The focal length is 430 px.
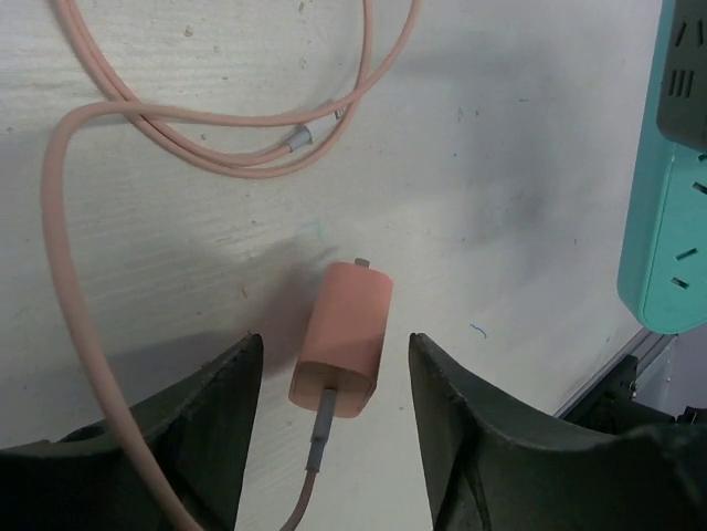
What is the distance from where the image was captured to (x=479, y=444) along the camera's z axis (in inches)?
2.87

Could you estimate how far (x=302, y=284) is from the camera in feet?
0.589

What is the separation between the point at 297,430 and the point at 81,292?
109 mm

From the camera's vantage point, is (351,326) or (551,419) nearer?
(551,419)

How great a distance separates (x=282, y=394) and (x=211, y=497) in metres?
0.093

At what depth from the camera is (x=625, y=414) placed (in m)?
0.420

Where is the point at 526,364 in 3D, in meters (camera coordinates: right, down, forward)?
(0.129, 0.074, 0.335)

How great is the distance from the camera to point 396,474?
0.252 metres

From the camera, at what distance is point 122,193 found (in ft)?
0.423

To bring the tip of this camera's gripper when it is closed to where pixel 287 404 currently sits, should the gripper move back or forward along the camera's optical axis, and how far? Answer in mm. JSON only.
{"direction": "forward", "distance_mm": 39}

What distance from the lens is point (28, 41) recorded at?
10.8 centimetres

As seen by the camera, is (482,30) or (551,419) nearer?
(551,419)

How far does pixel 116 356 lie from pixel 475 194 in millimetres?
193

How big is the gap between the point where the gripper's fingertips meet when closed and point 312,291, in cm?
4.0

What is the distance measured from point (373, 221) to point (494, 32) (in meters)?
0.126

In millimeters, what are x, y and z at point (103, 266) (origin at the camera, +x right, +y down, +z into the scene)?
(-78, -1, 129)

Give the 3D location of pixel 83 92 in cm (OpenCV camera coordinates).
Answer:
(-7.7, -4.9, 11.8)

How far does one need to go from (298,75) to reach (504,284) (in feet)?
0.634

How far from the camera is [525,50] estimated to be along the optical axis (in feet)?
0.814

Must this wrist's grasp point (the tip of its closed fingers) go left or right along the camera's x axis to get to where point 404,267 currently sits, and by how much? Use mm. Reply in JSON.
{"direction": "right", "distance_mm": 30}

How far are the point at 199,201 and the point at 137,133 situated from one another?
0.090ft

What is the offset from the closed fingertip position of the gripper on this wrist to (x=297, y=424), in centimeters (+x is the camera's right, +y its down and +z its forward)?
(-2.0, 4.5, 4.5)

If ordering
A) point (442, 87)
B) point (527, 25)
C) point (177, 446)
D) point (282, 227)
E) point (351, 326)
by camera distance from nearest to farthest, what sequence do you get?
point (177, 446), point (351, 326), point (282, 227), point (442, 87), point (527, 25)

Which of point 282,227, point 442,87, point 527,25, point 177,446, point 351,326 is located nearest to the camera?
point 177,446

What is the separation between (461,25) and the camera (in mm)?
209

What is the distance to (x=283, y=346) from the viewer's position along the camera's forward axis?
17.9 centimetres

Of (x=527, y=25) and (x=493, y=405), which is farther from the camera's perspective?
(x=527, y=25)
